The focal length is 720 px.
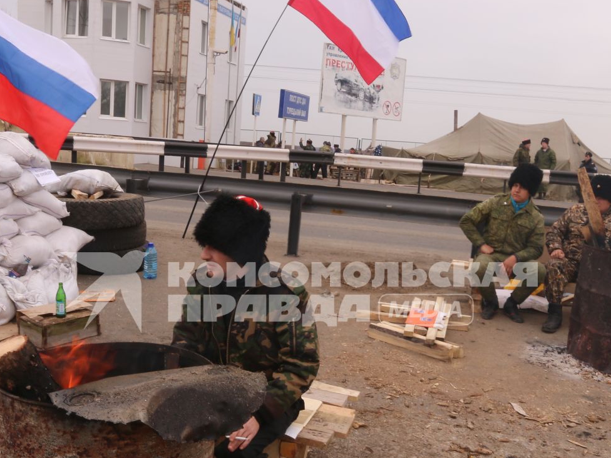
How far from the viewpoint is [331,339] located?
6.53 metres

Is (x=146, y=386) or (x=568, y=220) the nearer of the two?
(x=146, y=386)

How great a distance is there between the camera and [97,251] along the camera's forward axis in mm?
7839

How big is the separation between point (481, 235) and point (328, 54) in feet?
72.9

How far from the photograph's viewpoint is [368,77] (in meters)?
7.35

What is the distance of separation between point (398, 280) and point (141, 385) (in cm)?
723

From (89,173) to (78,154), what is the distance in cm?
1133

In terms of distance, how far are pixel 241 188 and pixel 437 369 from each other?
5574mm

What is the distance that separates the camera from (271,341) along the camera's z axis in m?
3.06

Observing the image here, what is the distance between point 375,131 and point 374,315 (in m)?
25.1

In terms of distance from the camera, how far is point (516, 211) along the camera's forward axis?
7.76 m

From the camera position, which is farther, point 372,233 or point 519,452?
point 372,233

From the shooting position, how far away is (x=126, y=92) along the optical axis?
125ft

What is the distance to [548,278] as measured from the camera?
24.3 ft

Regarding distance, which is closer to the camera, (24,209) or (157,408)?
(157,408)

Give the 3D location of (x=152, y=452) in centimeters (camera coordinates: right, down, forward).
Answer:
(-44, 64, 200)

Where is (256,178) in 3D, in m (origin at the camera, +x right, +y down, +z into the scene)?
(-1.37, -1.41, 20.36)

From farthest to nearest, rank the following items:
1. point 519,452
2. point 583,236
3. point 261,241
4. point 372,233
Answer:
point 372,233 → point 583,236 → point 519,452 → point 261,241

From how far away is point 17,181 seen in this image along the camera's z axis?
6.71 m

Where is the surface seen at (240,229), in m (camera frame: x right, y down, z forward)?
(-0.27, 0.00, 3.01)

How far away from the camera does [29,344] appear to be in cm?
201

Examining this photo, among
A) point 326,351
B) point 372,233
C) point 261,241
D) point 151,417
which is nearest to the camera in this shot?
point 151,417

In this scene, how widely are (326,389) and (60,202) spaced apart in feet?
13.1
